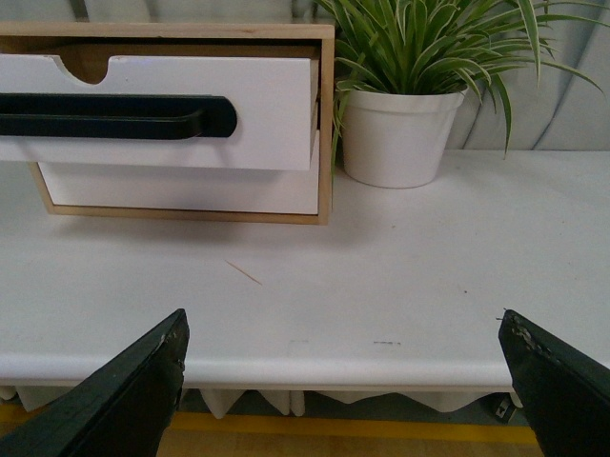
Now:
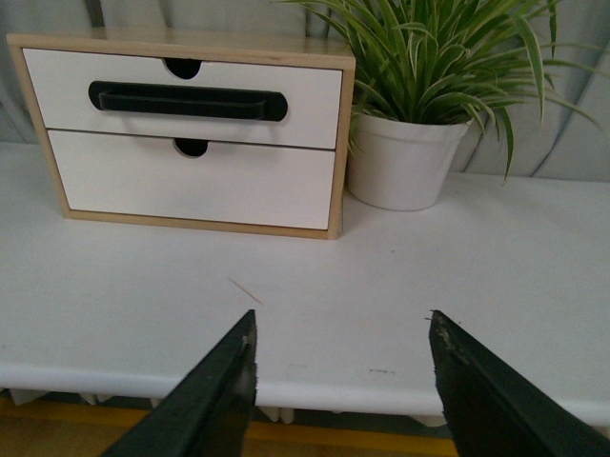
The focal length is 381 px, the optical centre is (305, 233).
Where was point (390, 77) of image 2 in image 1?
[380, 51]
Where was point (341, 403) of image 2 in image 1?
[345, 376]
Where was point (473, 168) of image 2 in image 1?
[472, 144]
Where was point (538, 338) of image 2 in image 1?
[548, 303]
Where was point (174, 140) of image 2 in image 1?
hidden
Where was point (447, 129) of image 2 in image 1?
[442, 99]
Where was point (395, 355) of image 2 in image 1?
[399, 327]
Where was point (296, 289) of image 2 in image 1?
[295, 268]
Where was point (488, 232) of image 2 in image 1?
[491, 204]
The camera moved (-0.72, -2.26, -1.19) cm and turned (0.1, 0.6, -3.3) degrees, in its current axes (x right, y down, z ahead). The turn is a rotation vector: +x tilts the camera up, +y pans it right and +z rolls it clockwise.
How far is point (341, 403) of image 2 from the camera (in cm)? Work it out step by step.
Match in image 1: (345, 376)
Lens distortion: small
Corrected for the turn = (345, 376) rotated by (-0.1, -0.6, 3.3) degrees = (333, 379)
Parallax in y = 379 - 403 = -24 px
Pixels from centre = 379 - 233 = 146 px
Depth = (focal length * move down - pixels from centre * move ahead) / parallax = (381 * (-2.26) - 146 * (-1.19)) / (-24) = (-861.06 - (-173.74)) / (-24) = -687.32 / (-24) = 28.6 cm
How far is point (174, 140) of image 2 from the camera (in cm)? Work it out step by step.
Match in image 1: hidden, so can't triangulate
Estimated depth ≈ 42.0 cm
